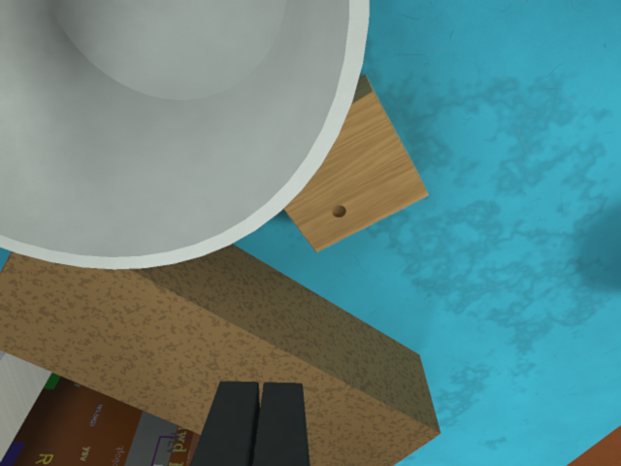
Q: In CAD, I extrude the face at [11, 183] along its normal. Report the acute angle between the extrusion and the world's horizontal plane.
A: 9 deg
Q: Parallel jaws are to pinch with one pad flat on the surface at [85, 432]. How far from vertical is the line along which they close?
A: 90 deg
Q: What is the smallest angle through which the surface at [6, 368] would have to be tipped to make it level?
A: 90 deg
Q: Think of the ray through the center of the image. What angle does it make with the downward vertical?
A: 33 deg
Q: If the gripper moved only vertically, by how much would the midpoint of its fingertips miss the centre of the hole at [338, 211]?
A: 1.3 inches
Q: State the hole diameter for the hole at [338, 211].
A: 0.3 inches
